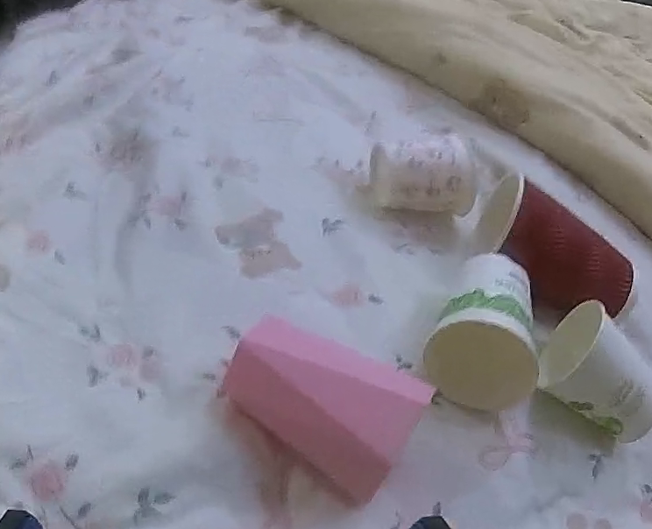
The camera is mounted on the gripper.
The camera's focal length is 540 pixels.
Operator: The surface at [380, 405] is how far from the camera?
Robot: 24 cm
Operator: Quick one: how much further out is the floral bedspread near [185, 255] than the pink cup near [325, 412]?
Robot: 11 cm
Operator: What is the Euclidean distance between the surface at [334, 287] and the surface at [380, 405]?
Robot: 13 cm
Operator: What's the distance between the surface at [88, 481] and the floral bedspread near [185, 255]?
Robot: 16 cm
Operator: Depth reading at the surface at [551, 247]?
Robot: 36 cm
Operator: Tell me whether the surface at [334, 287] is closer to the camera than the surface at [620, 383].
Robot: no
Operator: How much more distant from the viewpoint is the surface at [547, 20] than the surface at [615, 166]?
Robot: 28 cm
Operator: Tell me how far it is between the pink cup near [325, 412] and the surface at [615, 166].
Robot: 43 cm
